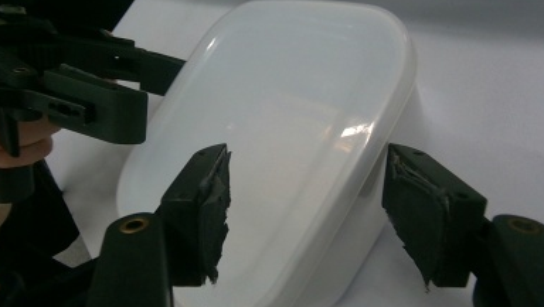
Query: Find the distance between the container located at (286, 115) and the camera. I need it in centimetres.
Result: 10.9 centimetres
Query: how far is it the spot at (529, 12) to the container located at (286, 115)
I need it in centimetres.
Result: 13.0 centimetres
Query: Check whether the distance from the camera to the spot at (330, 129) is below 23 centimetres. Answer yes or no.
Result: Yes
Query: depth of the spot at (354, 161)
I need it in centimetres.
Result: 8.9 centimetres
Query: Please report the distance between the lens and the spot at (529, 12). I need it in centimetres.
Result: 13.9 centimetres
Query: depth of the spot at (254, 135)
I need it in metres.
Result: 0.115 metres
